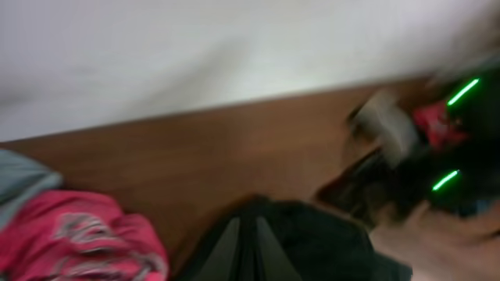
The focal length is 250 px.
> Describe the move, relative to the hand, that would put the fingertips at the fabric near column 72, row 239. No need to be exact.
The move is 281 millimetres to the left, 241 millimetres down and 215 millimetres forward.
